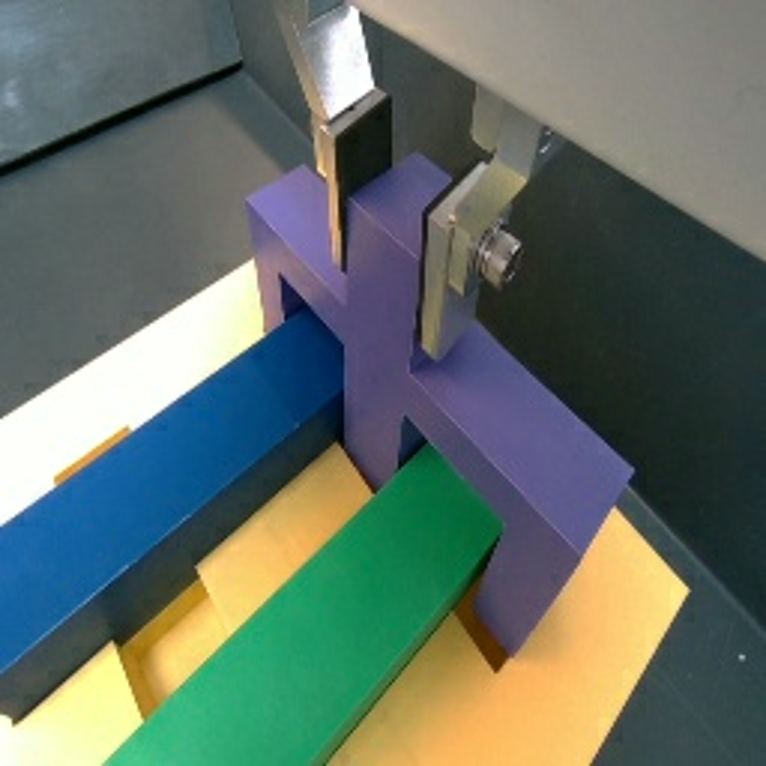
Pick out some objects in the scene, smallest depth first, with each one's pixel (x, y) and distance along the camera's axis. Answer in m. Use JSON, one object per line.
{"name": "green block", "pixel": [306, 668], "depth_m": 0.143}
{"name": "blue block", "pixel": [94, 561], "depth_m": 0.153}
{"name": "yellow wooden board", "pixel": [94, 713], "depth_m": 0.158}
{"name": "yellow wooden board", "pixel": [564, 692], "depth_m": 0.169}
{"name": "yellow wooden board", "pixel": [297, 522], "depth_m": 0.192}
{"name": "yellow wooden board", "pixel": [163, 360], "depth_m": 0.225}

